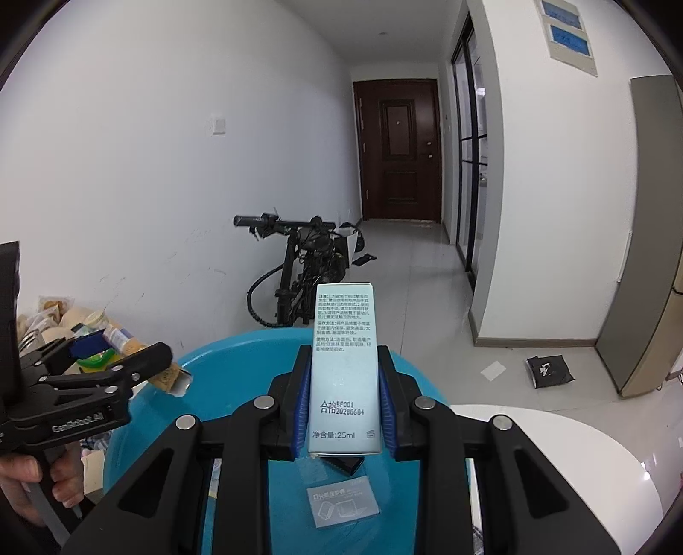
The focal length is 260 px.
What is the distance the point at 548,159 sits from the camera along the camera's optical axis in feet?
2.66

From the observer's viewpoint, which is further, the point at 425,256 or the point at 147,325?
the point at 425,256

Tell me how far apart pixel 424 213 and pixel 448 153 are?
1.04 meters

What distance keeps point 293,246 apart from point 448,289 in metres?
1.50

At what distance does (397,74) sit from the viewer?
2.66 meters

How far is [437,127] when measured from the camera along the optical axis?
9.566ft

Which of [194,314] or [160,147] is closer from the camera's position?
[160,147]

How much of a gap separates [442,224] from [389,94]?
79.42 inches

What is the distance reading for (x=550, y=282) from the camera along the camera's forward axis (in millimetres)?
1075

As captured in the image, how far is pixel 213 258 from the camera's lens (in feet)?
3.45

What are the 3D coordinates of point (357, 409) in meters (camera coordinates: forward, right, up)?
(0.087, 0.006, -0.045)

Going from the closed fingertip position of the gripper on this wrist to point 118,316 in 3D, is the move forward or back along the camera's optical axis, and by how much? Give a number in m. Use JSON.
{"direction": "forward", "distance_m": 0.474}

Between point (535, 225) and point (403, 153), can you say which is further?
point (403, 153)

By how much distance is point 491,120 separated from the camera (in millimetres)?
956

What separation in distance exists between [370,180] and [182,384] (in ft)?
12.47

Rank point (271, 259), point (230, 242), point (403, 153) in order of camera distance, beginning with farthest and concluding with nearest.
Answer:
point (403, 153) > point (271, 259) > point (230, 242)

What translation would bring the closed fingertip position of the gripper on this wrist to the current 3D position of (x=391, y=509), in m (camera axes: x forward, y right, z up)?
(0.048, 0.047, -0.174)

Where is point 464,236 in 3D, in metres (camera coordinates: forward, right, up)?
(2.448, 1.270, 0.500)

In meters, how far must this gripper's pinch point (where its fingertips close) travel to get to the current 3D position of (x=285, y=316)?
0.88

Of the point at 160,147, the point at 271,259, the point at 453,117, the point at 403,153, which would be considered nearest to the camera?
the point at 160,147

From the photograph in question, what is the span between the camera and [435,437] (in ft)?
0.20

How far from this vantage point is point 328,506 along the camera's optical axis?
0.18 meters

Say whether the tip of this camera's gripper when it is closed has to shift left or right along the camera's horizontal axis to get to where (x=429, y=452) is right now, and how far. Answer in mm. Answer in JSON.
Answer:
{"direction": "right", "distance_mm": 22}

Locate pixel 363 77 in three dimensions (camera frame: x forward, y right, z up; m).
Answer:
(2.807, 0.332, 2.892)

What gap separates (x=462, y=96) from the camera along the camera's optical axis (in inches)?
71.32

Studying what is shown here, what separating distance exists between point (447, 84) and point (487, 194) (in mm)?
2018

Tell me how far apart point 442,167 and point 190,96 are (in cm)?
329.2
